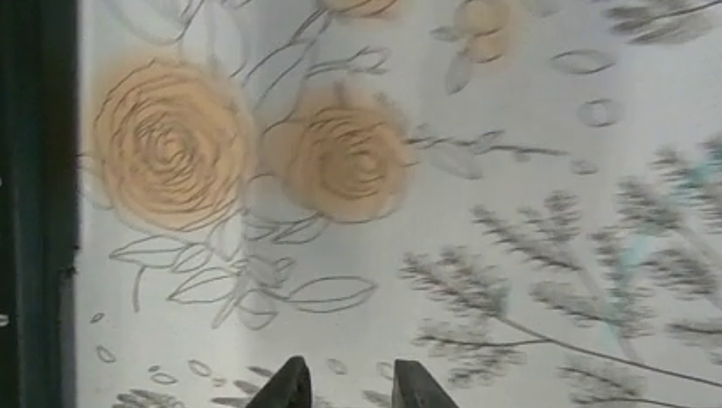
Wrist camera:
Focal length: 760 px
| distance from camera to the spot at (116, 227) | 0.181 metres |
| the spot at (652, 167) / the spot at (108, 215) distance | 0.124 metres |
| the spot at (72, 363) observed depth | 0.188 metres |
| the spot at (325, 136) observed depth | 0.171 metres |
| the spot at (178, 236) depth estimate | 0.179 metres |
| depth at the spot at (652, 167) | 0.163 metres |
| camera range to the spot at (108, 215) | 0.181 metres |
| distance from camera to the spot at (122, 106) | 0.176 metres |
